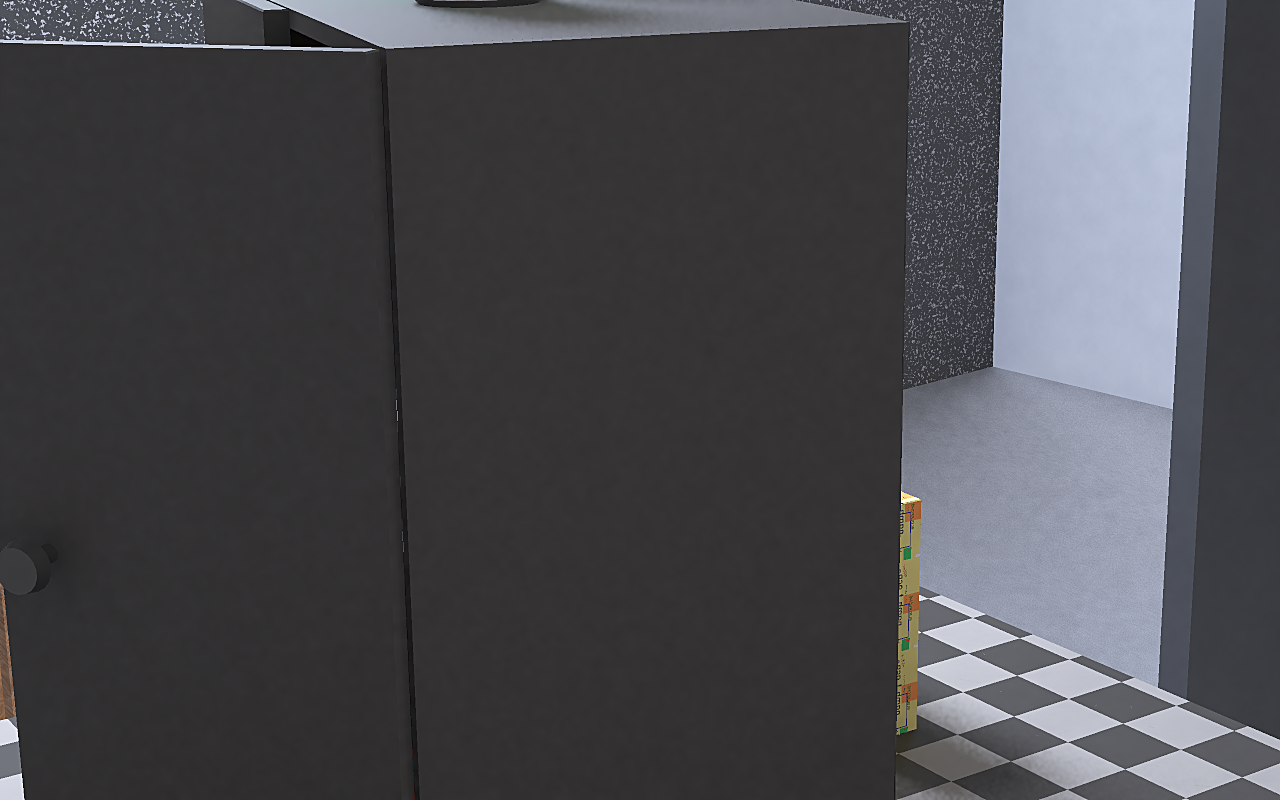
<question>Is the separation between the spot at (721,525) and the camera under 50 centimeters? Format: JSON</question>
<answer>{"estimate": false}</answer>
<question>Is the separation between the spot at (945,99) and the camera under 200 centimeters? Format: JSON</question>
<answer>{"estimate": false}</answer>
<question>Is the separation between the spot at (905,790) and the camera under 230 centimeters? Format: JSON</question>
<answer>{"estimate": true}</answer>
<question>Is the separation between the spot at (930,104) and the camera under 1000 centimeters? Format: JSON</question>
<answer>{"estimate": true}</answer>
